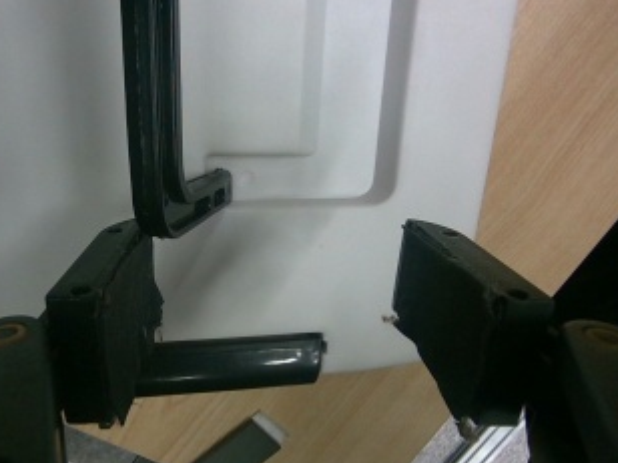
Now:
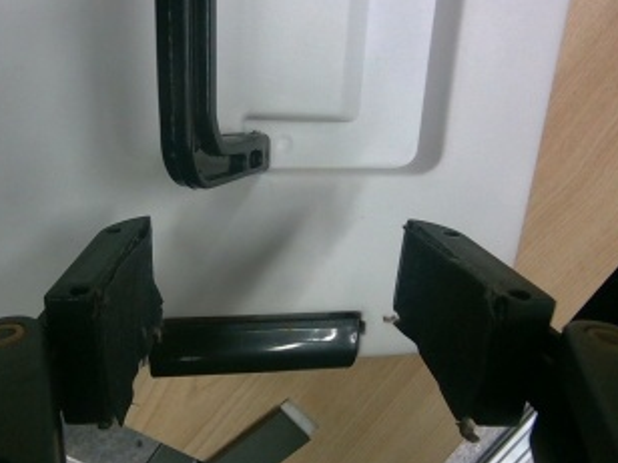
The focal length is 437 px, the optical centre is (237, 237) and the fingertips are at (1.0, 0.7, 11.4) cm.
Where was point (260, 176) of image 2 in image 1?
[225, 211]
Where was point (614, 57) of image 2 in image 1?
[559, 86]
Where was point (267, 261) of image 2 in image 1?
[235, 287]
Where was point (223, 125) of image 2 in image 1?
[188, 172]
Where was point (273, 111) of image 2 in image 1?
[234, 150]
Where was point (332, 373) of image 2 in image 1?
[297, 388]
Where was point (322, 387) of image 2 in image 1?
[290, 400]
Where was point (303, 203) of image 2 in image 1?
[267, 233]
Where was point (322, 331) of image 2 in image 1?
[286, 351]
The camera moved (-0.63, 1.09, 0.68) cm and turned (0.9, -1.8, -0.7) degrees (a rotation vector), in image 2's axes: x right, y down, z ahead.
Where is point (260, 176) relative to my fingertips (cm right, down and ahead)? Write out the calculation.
Match in image 1: (225, 211)
Lens distortion: small
With the camera's turn undone = (225, 211) rotated by (-0.9, 1.8, 0.7) degrees = (239, 218)
Shift in y = 218 − 176 = 42 px
Pixels from centre = 218 − 237 = -19 px
Depth = (focal length × move down − pixels from centre × move ahead) ÷ shift = (437 × 1.09 − (-19) × 0.68) ÷ 42 = (476.33 − (-12.92)) ÷ 42 = 489.25 ÷ 42 = 11.6 cm
Right of the camera = (x − centre x) × depth ÷ focal length = (260 − 237) × 11.6 ÷ 437 = 0.6 cm
Down from the camera = (y − centre y) × depth ÷ focal length = (176 − 237) × 11.6 ÷ 437 = -1.6 cm
Offset = (right, down, depth) − fingertips = (0.6, -1.6, 11.6) − (1.0, 0.7, 11.4) = (-0.4, -2.3, 0.2) cm
Between the fingers? no
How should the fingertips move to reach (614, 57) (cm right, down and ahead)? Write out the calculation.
Match in image 1: (559, 86)
Lens distortion: small
With the camera's turn undone = (559, 86) rotated by (-0.9, 1.8, 0.7) degrees = (581, 94)
Shift in y = 94 − 57 = 37 px
Pixels from centre = 94 − 237 = -143 px
Depth = (focal length × move down − pixels from centre × move ahead) ÷ shift = (437 × 1.09 − (-143) × 0.68) ÷ 37 = (476.33 − (-97.24)) ÷ 37 = 573.57 ÷ 37 = 15.5 cm
Right of the camera ≈ 13.5 cm
Down from the camera ≈ -6.5 cm
Offset = (right, down, depth) − fingertips = (13.5, -6.5, 15.5) − (1.0, 0.7, 11.4) = (12.5, -7.2, 4.1) cm
Between the fingers? no
